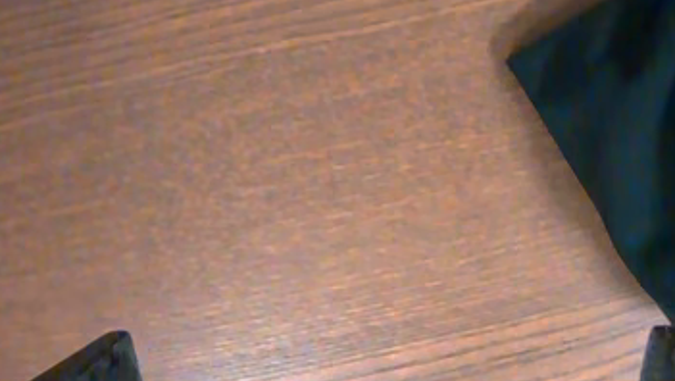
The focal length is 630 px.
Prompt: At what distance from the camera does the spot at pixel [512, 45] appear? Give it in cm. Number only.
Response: 25.3

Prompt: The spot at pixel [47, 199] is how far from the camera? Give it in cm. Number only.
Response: 31.1

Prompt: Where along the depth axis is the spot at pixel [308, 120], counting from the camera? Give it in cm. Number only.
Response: 27.8

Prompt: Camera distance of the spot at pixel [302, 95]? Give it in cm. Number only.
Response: 27.6

